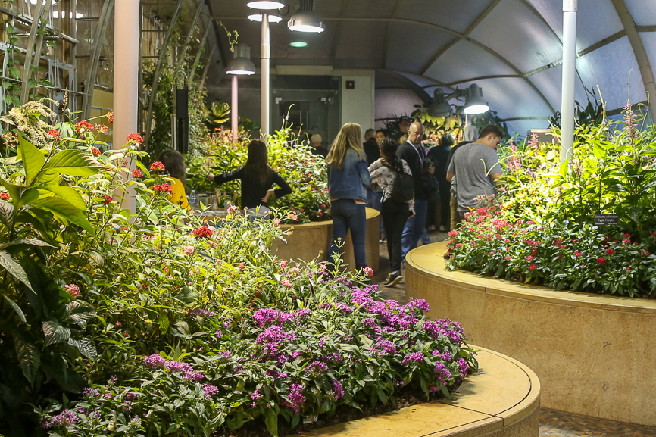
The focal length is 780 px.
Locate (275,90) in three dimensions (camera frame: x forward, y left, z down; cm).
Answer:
(2181, 144, -356)

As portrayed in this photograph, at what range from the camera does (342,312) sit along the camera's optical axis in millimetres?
3338

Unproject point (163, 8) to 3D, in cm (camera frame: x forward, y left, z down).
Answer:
(1243, 256, -329)

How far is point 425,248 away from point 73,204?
5537 mm

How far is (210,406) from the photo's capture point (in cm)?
247

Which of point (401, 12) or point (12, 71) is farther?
point (401, 12)

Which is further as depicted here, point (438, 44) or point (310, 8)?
point (438, 44)

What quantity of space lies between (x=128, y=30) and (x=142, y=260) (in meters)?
1.08

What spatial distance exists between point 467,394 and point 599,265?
246 cm

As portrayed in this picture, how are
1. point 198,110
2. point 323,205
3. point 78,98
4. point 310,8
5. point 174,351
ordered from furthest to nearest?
point 198,110
point 310,8
point 323,205
point 78,98
point 174,351

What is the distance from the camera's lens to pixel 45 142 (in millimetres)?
3033

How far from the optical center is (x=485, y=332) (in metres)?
5.31

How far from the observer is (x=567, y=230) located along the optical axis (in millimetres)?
5532

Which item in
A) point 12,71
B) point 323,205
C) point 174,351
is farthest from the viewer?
point 323,205

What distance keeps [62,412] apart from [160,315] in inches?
21.3

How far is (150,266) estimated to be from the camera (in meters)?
2.82

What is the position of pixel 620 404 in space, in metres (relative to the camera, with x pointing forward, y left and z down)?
(4.62, -1.78, 1.13)

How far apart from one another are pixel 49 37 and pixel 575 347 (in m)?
5.32

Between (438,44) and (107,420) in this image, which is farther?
(438,44)

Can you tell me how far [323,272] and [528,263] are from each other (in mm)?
2273

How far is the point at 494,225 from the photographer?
6.19 meters

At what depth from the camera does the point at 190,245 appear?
10.1 feet

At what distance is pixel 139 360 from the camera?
8.62 feet
